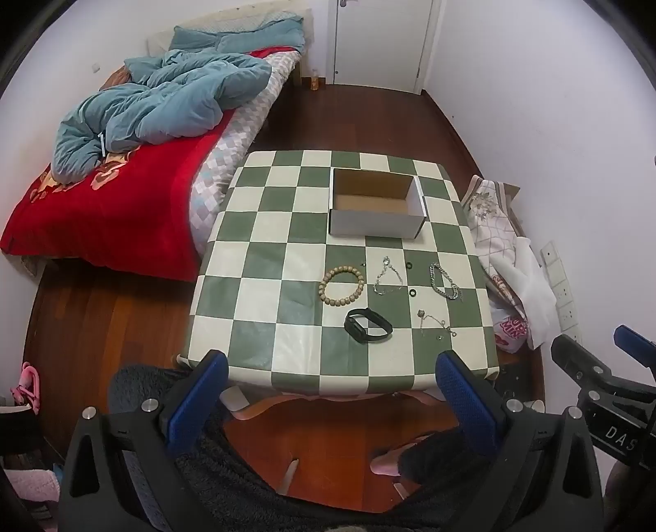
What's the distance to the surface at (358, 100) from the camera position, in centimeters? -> 178.4 centimeters or so.
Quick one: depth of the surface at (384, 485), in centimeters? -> Approximately 56.5 centimeters.
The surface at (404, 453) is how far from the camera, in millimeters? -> About 491 millimeters.
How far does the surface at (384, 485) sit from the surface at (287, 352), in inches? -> Close to 25.6 inches.
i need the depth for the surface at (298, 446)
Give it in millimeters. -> Its depth is about 641 millimeters.
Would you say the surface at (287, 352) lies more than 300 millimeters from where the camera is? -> Yes
